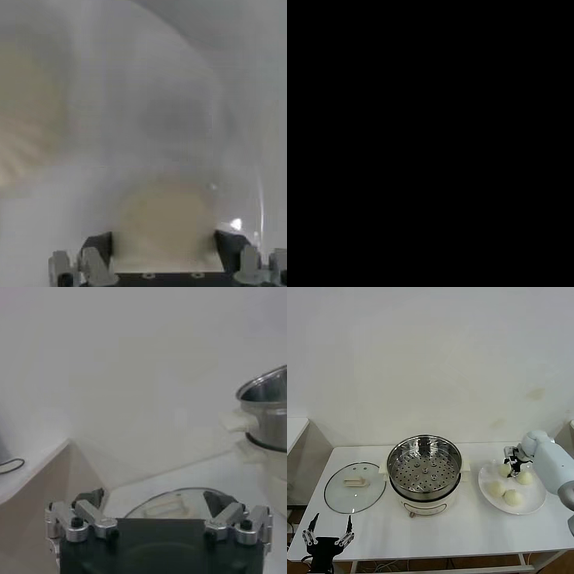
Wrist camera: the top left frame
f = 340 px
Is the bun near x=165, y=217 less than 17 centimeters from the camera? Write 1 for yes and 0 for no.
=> 0
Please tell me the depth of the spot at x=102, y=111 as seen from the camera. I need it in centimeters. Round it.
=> Depth: 22 centimeters.
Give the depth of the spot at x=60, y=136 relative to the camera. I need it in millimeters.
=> The camera is 213 millimeters from the spot at x=60, y=136.
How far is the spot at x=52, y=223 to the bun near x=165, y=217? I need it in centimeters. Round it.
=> Somewhere around 7 centimeters.
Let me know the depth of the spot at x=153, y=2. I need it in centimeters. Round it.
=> Looks like 24 centimeters.
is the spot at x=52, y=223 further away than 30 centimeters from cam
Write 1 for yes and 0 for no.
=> 0
